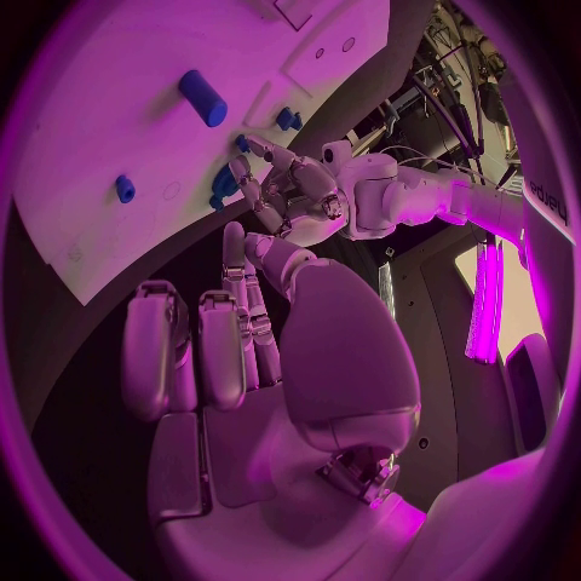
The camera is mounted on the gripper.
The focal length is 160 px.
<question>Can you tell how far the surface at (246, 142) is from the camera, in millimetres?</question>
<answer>In camera coordinates, the surface at (246, 142) has a depth of 174 mm.</answer>
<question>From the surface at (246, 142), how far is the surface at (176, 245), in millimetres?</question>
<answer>The direct distance between the surface at (246, 142) and the surface at (176, 245) works out to 197 mm.</answer>
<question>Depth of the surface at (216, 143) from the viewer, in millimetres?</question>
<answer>The camera sees the surface at (216, 143) at a depth of 151 mm.</answer>
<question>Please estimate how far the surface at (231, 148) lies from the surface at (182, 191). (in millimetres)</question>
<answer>A straight line from the surface at (231, 148) to the surface at (182, 191) would be 80 mm long.</answer>
